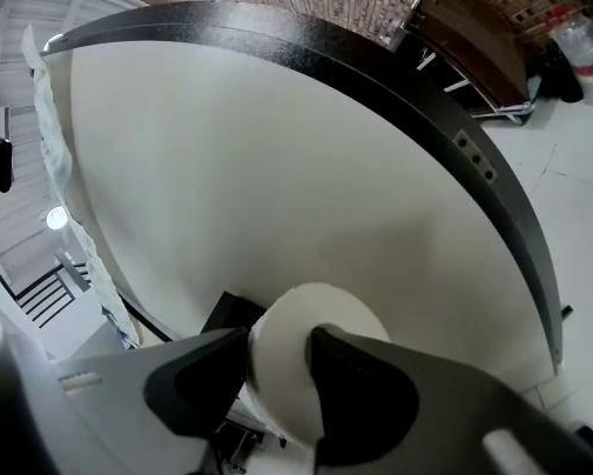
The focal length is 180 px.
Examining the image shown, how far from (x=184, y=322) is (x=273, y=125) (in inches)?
20.09

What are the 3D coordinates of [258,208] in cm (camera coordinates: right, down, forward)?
(-2.7, -2.1, 12.7)

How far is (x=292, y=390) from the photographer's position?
7.3 centimetres

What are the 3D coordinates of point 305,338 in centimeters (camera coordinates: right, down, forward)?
(0.6, 5.3, 8.6)

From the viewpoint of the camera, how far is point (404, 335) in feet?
0.552

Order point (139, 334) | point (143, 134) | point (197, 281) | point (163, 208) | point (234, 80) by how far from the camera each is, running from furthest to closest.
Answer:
point (139, 334)
point (197, 281)
point (163, 208)
point (143, 134)
point (234, 80)

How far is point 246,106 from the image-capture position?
0.089m

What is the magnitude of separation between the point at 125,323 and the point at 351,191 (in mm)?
1159

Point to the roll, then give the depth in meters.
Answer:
[300, 333], 0.086 meters

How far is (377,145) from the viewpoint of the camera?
86 mm

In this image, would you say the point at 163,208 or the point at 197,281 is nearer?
the point at 163,208

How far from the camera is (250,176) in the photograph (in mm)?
115

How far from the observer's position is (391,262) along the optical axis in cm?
12.3

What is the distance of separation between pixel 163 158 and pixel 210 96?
7.2cm

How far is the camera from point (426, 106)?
0.226ft

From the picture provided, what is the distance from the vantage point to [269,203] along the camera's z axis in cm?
12.3

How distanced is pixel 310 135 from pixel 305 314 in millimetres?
98

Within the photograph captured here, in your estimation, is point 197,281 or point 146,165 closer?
point 146,165
